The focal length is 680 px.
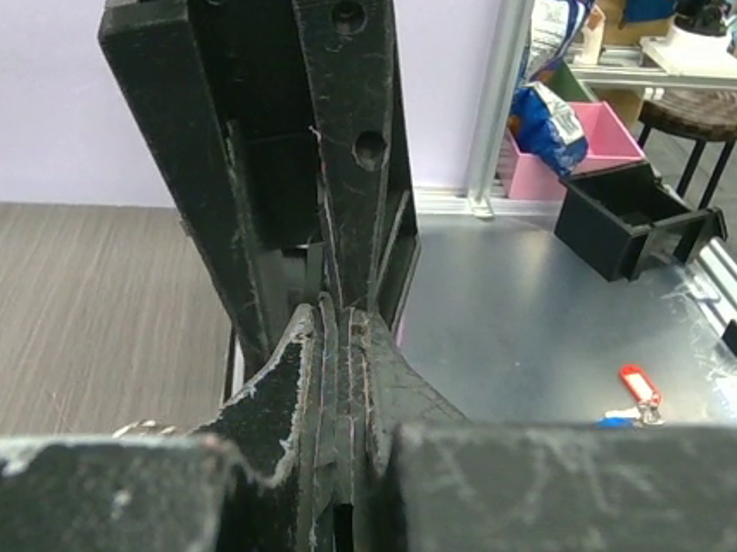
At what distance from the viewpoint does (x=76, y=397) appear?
0.575m

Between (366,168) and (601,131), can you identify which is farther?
(601,131)

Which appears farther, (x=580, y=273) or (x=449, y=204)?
(x=449, y=204)

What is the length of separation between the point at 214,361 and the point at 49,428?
148 mm

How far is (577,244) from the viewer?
79.6 centimetres

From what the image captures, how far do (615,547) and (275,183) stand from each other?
16.9cm

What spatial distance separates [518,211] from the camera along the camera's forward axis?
0.870 meters

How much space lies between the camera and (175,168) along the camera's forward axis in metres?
0.166

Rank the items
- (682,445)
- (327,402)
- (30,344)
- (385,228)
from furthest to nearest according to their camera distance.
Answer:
(30,344), (385,228), (327,402), (682,445)

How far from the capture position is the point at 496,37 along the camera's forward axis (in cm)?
76.3

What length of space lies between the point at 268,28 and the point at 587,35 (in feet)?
3.778

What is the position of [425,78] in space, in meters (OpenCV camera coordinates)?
(0.067, -0.234, 0.792)

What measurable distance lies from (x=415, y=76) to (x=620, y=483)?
0.794 meters

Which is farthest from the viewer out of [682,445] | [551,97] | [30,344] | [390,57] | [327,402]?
[551,97]

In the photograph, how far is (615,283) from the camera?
2.516 feet

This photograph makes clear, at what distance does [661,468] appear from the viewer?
3.5cm

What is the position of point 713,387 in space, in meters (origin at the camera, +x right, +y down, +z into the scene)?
(0.330, 0.106, 0.655)

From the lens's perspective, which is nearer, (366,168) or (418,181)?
(366,168)

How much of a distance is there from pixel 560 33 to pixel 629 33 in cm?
52.6

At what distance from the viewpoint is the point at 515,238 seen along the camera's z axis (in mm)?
821

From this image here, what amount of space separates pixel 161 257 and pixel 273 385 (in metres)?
0.670

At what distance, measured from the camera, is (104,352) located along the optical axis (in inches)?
24.37

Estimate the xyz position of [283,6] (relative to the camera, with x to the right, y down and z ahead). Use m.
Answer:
(-0.020, -0.065, 0.159)
